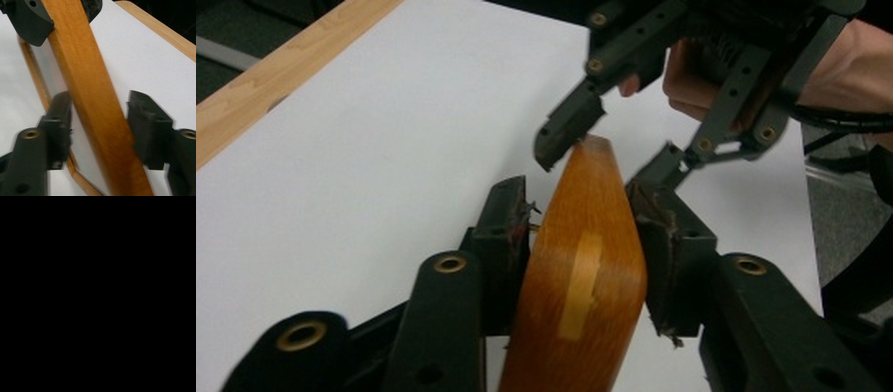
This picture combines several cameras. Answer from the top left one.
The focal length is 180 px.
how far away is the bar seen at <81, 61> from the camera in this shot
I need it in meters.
0.089
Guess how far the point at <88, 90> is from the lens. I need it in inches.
3.6
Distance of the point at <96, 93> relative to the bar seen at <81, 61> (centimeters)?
1.8
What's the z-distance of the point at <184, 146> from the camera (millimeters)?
63
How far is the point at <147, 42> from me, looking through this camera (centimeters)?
40.8
